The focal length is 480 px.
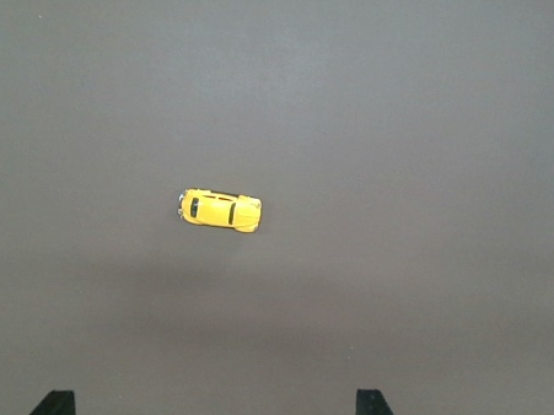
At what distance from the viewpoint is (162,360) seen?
67.0 cm

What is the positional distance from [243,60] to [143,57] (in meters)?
0.132

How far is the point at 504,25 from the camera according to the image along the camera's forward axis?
639mm

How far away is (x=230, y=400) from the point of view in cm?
68.3

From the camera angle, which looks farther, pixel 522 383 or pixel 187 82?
pixel 522 383

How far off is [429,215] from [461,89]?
17.2 cm

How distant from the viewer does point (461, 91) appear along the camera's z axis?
64.6 cm

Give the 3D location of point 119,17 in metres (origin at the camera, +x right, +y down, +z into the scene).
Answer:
(-0.205, -0.247, 0.609)

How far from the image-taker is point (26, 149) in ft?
2.043

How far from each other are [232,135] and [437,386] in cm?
46.4

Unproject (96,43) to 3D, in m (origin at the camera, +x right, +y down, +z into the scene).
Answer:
(-0.237, -0.215, 0.612)

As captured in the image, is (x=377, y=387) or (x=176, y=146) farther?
(x=377, y=387)

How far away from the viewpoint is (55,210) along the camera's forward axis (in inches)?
25.02

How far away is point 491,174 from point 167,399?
555 millimetres

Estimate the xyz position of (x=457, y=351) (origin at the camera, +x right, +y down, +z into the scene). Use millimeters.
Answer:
(258, 207, 693)

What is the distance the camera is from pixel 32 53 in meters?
0.608

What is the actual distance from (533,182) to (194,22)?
19.78 inches

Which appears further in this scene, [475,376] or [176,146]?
[475,376]

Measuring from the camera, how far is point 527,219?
0.673 m

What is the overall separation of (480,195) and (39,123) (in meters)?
0.605

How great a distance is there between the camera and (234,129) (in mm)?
636
